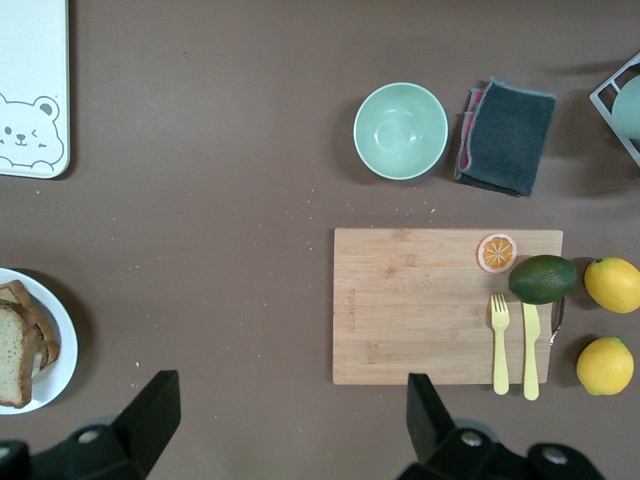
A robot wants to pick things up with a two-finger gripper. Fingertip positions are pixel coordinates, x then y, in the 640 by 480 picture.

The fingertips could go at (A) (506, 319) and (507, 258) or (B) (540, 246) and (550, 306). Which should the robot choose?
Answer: B

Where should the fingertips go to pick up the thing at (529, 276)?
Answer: [[527, 308], [548, 248]]

